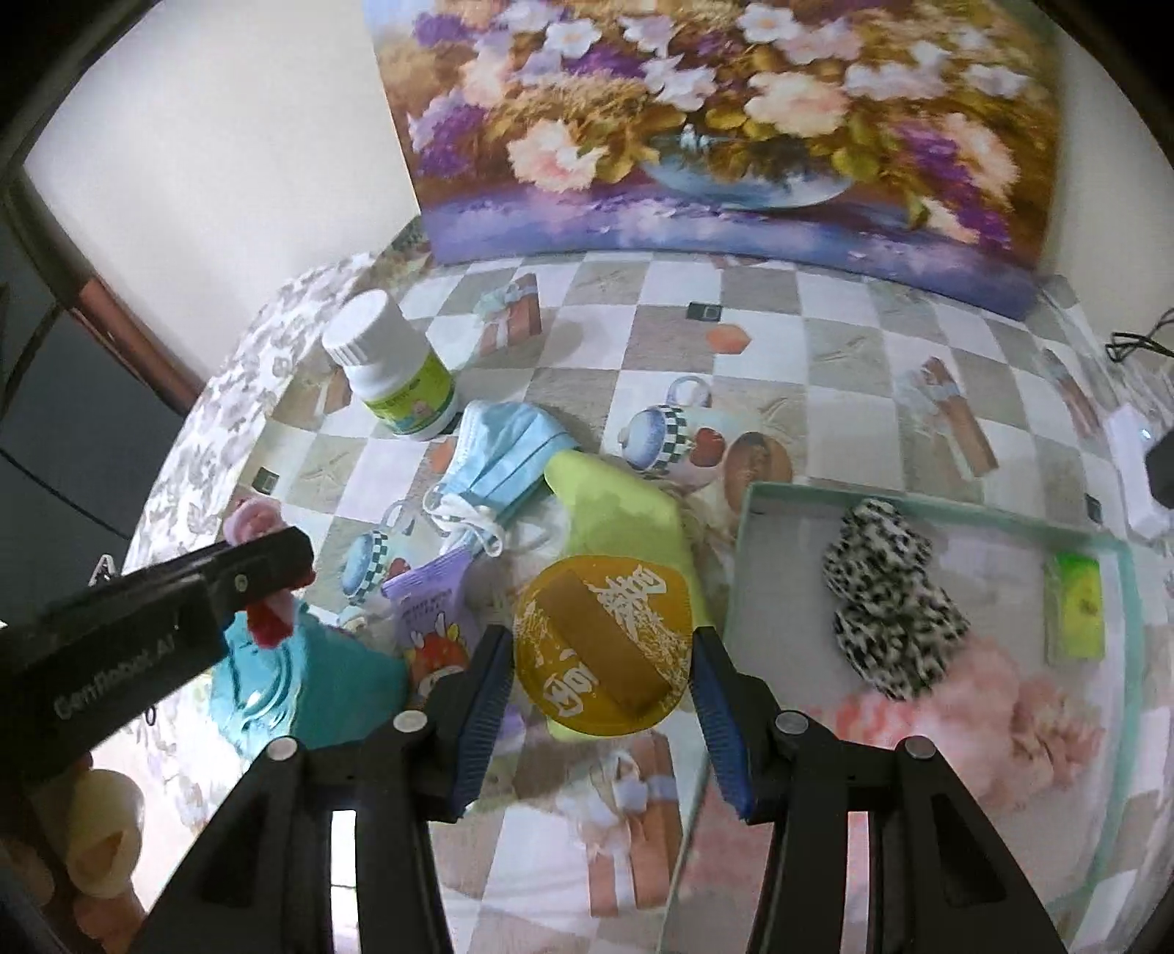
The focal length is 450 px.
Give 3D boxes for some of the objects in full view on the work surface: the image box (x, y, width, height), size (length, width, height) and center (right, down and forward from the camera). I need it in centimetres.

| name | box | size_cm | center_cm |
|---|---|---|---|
| blue face mask | [423, 401, 154, 155] | [9.7, 7.2, 2.7] | [-5.9, -0.3, 26.5] |

